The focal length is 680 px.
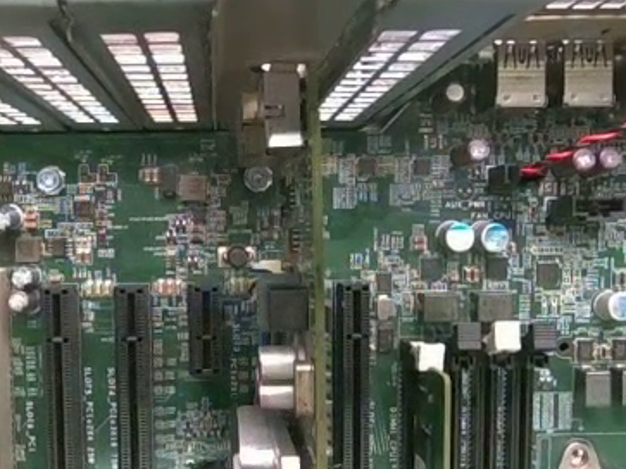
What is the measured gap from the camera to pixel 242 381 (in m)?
0.193

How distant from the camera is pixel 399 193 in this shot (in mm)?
199

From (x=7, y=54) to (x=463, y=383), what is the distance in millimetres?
149

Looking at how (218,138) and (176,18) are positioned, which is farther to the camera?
(218,138)

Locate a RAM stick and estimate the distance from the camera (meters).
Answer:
[433,445], 0.175 meters

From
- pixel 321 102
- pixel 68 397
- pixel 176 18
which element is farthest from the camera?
pixel 68 397

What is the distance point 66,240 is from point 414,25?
125mm

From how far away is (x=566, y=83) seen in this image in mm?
189

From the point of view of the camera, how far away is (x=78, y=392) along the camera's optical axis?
0.607ft

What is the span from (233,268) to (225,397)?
0.037 meters

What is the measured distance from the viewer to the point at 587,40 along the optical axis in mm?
187

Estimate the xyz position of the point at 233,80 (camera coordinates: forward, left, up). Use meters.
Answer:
(0.123, 0.014, 0.028)

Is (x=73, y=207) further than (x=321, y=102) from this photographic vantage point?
Yes

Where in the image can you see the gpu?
(306, 412)

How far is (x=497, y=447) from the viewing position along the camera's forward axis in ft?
0.658

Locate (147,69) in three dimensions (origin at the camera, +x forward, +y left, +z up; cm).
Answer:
(12.0, 3.0, 2.9)

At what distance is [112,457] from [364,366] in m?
0.077

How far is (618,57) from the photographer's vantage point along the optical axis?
7.57 inches

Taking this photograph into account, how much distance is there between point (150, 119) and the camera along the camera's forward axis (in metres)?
0.173
